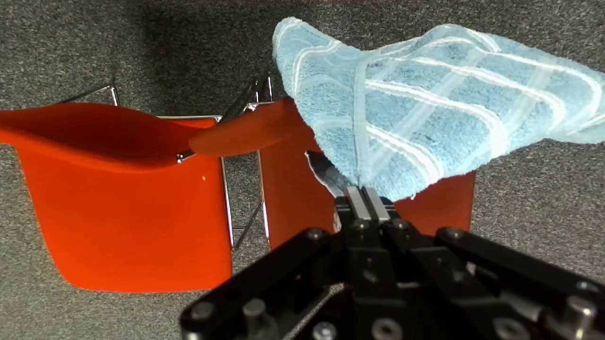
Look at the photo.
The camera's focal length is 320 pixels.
nearest pick (the spot at pixel (113, 320), the brighter red chair at pixel (133, 232)):
brighter red chair at pixel (133, 232)
the spot at pixel (133, 89) distance from lens (cm):
105.8
sensor-to-spot at pixel (601, 194) distance (cm):
113.5
